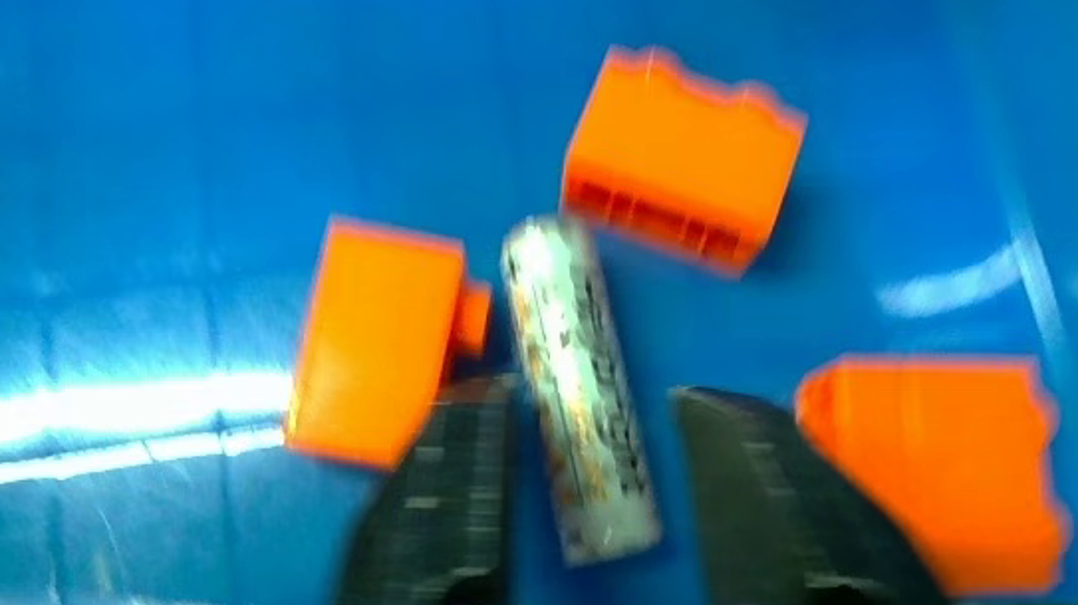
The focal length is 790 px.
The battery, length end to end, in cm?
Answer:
approx. 4.7 centimeters
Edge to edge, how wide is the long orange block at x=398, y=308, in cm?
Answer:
approx. 1.9 centimeters
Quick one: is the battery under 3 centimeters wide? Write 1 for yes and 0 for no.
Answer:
1
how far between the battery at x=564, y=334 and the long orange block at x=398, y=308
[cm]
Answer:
approx. 2.2 centimeters
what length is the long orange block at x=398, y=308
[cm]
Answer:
approx. 3.0 centimeters
